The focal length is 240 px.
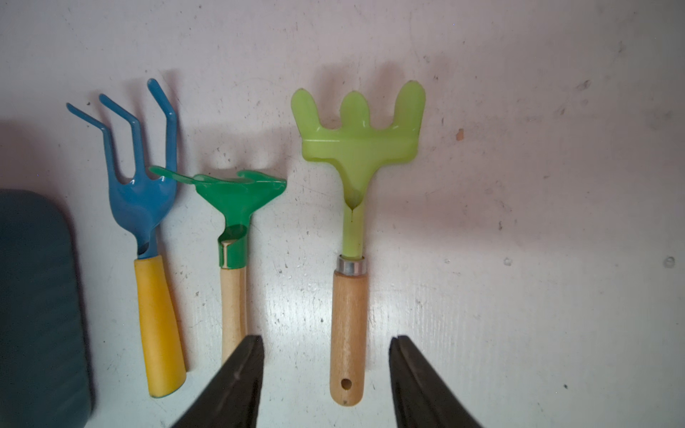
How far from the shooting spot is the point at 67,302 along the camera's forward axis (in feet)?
0.67

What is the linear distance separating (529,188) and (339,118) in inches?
4.73

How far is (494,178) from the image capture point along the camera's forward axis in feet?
0.47

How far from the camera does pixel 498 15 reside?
135mm

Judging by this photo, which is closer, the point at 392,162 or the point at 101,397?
the point at 392,162

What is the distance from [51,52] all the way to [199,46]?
0.14 m

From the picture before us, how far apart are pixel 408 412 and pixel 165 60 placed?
243mm

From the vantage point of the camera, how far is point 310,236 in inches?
6.69

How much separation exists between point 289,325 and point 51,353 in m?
0.20

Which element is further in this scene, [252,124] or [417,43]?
[252,124]

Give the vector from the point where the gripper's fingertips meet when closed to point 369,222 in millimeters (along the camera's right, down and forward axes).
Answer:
(25, -45, 65)

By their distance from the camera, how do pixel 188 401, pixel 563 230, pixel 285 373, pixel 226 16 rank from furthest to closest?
pixel 188 401 > pixel 285 373 > pixel 226 16 > pixel 563 230

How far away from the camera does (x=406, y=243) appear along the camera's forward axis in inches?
6.19

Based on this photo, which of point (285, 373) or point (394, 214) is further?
point (285, 373)

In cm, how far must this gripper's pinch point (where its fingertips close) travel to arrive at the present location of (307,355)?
10.0

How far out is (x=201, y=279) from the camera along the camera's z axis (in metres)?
0.19

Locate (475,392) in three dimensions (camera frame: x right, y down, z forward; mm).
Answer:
(96, 111, 159)

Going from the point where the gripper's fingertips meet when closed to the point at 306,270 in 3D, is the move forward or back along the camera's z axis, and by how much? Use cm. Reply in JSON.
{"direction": "forward", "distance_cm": 7.8}

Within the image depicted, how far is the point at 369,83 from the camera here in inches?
5.97

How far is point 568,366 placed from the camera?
146 millimetres

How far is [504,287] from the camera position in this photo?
148 mm

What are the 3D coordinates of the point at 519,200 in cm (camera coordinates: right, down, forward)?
(11.2, -0.7, 14.2)

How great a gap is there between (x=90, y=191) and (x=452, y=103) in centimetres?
28.6

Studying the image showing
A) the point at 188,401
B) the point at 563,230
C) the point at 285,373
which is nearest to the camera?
the point at 563,230

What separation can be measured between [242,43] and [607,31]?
211mm

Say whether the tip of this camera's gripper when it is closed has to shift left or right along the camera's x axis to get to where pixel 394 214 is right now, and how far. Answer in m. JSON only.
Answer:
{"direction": "right", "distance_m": 0.041}

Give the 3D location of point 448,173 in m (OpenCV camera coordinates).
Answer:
(0.073, -0.023, 0.148)
